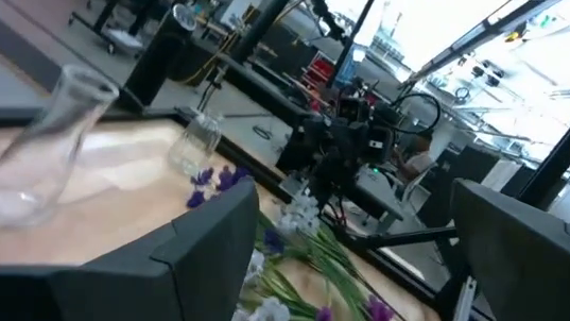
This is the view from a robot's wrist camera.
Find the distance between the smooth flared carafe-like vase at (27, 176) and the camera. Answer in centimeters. 29.6
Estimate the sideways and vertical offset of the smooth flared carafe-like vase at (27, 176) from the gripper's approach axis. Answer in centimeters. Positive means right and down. (-27.1, 8.2)
